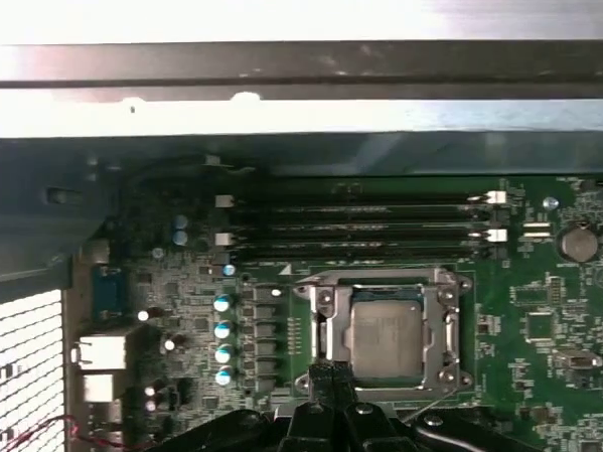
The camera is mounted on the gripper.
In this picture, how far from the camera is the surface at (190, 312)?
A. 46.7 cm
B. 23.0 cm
B
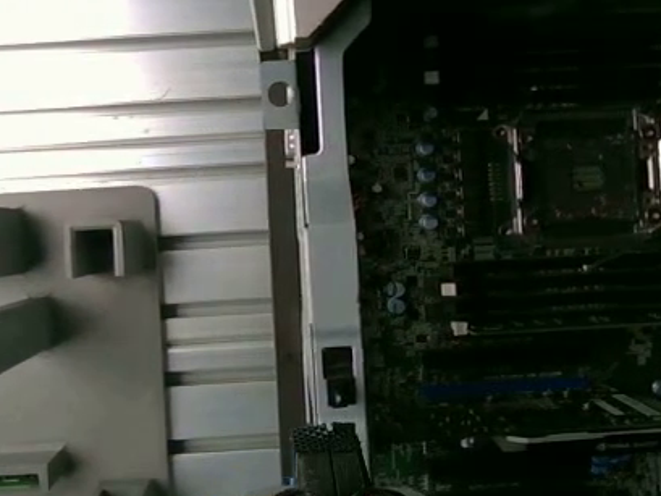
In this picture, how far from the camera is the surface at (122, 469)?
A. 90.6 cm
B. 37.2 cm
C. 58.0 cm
B
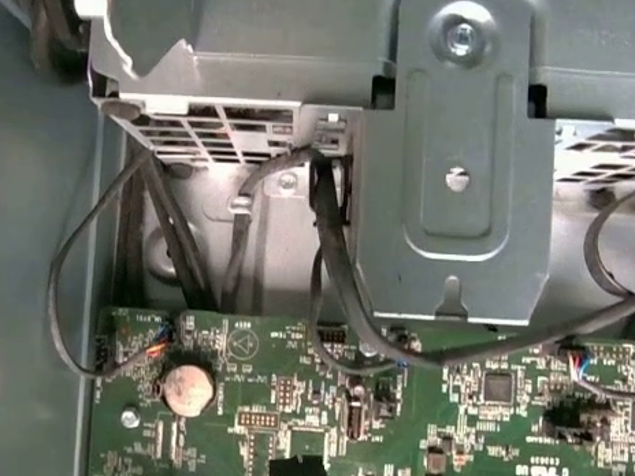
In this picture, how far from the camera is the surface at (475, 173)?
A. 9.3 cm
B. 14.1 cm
B
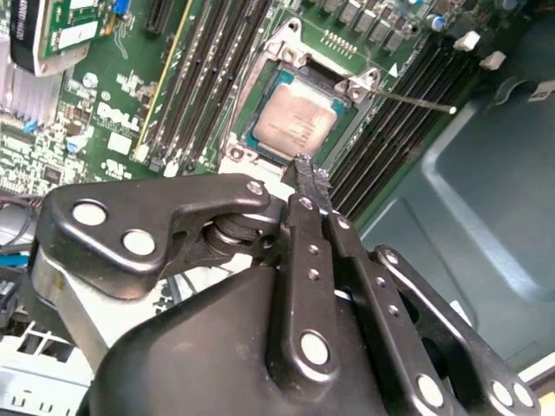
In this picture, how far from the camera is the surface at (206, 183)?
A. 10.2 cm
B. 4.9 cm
A
